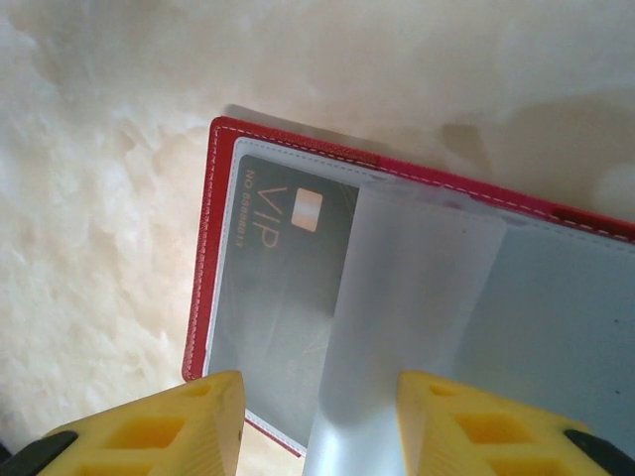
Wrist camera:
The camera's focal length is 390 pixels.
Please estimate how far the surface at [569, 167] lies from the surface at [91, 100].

179 mm

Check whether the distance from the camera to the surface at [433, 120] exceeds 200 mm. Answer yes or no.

no

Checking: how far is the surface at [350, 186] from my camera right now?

105 mm

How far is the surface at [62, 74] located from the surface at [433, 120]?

170 mm

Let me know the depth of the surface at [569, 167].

84 mm

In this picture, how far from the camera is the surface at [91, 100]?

167 mm

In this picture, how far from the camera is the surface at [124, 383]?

198 mm

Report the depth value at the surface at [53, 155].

191 mm

